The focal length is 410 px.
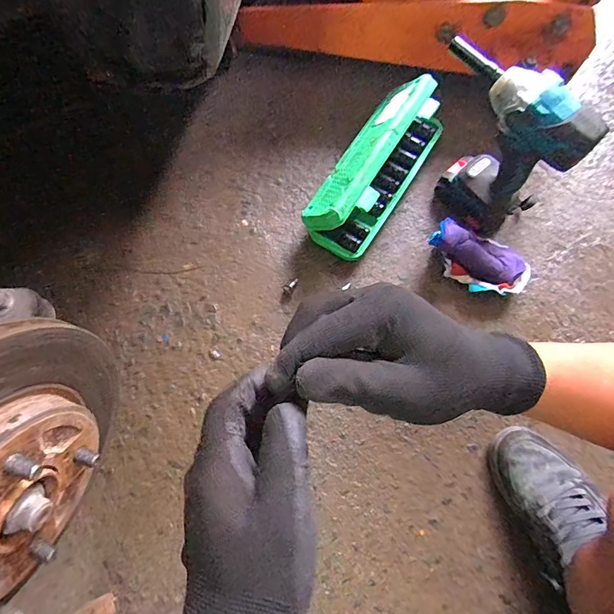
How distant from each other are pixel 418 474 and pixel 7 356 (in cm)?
50.8

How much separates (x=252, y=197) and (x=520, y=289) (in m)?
0.45

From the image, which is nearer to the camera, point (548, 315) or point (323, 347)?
point (323, 347)

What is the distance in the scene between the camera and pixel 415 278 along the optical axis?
64.5 centimetres

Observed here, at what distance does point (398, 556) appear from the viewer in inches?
21.59

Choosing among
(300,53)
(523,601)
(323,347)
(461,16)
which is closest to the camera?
(323,347)

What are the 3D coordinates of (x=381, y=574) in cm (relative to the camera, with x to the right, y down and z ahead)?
(9.9, 35.6, 54.3)

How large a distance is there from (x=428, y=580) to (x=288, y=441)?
473 mm

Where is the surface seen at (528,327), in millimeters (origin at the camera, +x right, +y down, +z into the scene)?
(331, 31, 621)

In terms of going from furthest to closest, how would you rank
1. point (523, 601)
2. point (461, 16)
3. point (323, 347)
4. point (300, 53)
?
point (300, 53)
point (461, 16)
point (523, 601)
point (323, 347)

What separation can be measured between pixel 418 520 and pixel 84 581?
46.3cm

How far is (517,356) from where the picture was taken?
256 mm

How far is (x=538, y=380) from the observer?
0.25 meters

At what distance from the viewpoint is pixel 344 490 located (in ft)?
1.86

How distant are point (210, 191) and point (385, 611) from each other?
0.67 metres

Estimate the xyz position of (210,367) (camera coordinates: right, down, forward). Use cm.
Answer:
(-14.9, 9.2, 62.4)

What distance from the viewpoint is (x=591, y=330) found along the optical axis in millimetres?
621

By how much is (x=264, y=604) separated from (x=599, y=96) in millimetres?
905

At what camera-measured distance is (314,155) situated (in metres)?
0.71

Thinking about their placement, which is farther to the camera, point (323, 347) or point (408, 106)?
point (408, 106)

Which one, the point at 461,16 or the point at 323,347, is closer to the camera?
the point at 323,347

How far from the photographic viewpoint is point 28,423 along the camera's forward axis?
25.7 cm

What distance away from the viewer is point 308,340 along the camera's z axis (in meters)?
0.23
